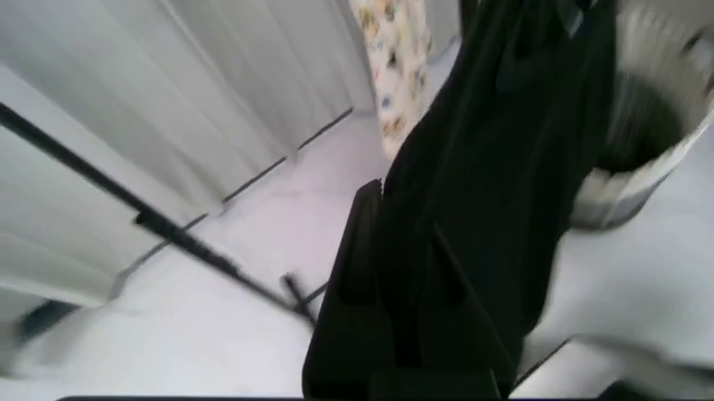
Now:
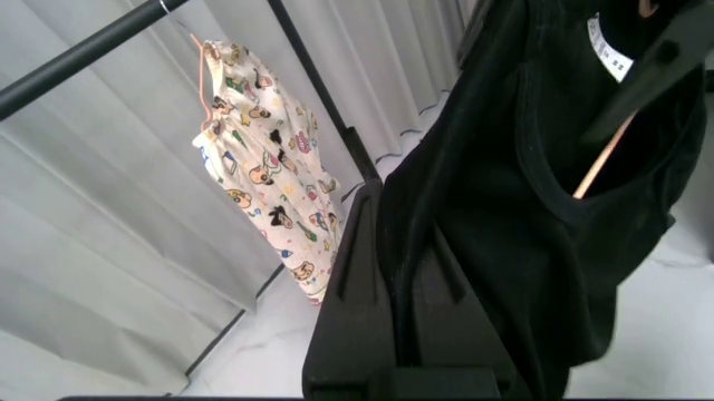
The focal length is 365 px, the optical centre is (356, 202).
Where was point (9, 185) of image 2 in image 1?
out of view
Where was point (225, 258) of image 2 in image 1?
[278, 103]
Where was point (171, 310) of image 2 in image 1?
[218, 139]
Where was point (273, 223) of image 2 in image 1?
[389, 63]
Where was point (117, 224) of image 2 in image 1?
[183, 34]
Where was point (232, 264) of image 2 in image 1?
[283, 111]
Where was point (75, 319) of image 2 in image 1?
[133, 121]
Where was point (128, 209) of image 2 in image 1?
[196, 21]
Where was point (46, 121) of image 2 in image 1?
out of view
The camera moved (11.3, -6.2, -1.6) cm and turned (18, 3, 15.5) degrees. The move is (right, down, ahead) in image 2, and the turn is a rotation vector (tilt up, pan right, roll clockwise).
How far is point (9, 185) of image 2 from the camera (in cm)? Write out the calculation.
Same point in image 1: out of view, so can't triangulate
Estimated depth ~ 92.4 cm
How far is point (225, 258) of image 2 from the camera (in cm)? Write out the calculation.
Same point in image 1: (278, 103)
Lens distortion: small
With the camera's turn undone = (278, 103) rotated by (-18, -3, -15.5) degrees = (252, 245)
Shift in x = 252 - 225 = 27 px
Pixels from centre = 252 - 356 = -104 px
Depth = (focal length * move right - pixels from centre * move ahead) / shift = (365 * 11.3 - (-104) * (-1.6)) / 27 = (4124.5 - 166.4) / 27 = 3958.1 / 27 = 146.6 cm
